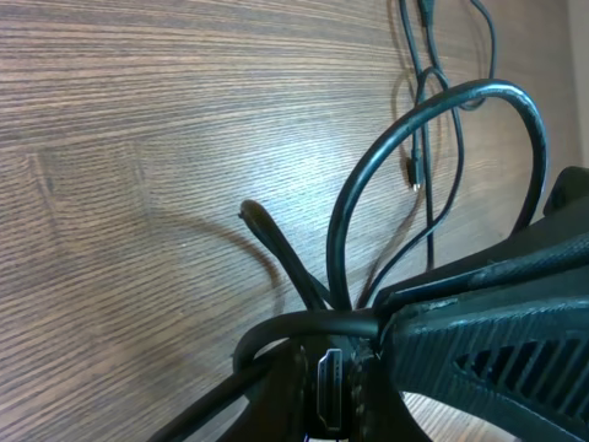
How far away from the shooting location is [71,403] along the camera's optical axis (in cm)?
16.4

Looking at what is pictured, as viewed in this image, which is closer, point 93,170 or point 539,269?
point 539,269

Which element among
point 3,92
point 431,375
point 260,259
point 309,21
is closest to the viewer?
point 431,375

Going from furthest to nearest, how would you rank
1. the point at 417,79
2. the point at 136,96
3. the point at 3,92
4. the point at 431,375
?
the point at 417,79 > the point at 136,96 > the point at 3,92 > the point at 431,375

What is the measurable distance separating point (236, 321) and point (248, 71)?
137 mm

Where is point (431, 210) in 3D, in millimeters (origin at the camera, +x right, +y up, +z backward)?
(125, 9, -352)

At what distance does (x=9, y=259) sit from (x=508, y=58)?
567mm

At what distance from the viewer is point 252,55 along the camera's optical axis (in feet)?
0.748

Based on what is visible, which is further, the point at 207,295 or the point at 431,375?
the point at 207,295

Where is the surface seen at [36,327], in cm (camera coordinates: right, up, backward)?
(-9.7, -4.0, -15.8)

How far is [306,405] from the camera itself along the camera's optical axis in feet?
0.261

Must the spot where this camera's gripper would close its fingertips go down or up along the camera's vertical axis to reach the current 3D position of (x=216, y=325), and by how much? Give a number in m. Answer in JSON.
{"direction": "down", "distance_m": 0.020}

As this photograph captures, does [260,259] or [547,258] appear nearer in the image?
[547,258]

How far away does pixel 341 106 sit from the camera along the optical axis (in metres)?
0.277

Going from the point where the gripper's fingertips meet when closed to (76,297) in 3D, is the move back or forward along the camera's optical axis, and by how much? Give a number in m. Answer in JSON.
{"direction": "forward", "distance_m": 0.072}

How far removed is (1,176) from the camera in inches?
6.01

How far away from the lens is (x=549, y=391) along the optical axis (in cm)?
8.6

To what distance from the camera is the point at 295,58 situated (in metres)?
0.249

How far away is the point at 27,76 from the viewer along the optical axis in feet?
0.522

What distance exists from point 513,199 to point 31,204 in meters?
0.514

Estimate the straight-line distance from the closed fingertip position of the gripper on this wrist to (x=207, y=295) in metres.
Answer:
0.121

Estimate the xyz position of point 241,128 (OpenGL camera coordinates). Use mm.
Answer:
(-29, 51, -221)

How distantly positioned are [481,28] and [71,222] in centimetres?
47.2

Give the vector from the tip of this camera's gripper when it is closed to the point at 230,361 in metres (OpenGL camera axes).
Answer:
(-0.041, -0.039, -0.117)

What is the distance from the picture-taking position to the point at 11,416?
0.152 m

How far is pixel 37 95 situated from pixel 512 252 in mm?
175

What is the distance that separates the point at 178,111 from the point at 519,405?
18.2 centimetres
